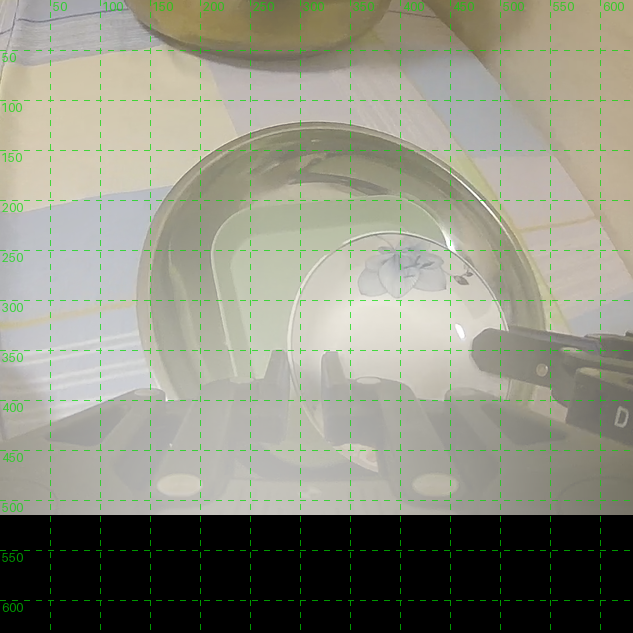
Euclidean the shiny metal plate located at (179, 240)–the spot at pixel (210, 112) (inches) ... 5.0
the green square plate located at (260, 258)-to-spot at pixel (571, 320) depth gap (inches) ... 1.7
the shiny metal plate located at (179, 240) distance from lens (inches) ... 7.9
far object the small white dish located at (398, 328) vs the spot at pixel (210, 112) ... spot at pixel (210, 112)
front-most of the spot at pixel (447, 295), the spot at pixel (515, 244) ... spot at pixel (447, 295)
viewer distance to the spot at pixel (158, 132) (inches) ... 10.5
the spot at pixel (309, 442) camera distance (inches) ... 7.1
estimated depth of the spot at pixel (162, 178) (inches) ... 9.9
